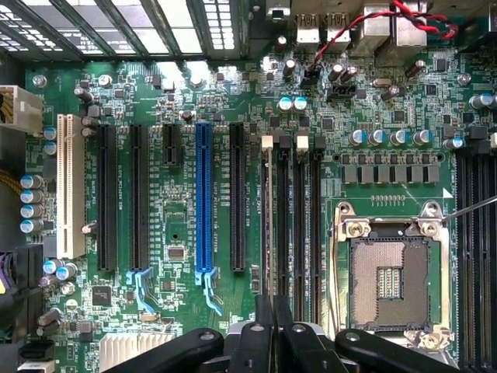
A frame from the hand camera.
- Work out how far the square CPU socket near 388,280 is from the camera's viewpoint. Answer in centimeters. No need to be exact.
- Approximately 19 cm.
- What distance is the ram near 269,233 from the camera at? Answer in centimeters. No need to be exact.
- Approximately 19 cm.
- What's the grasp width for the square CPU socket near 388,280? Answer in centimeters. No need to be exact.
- Approximately 5 cm.
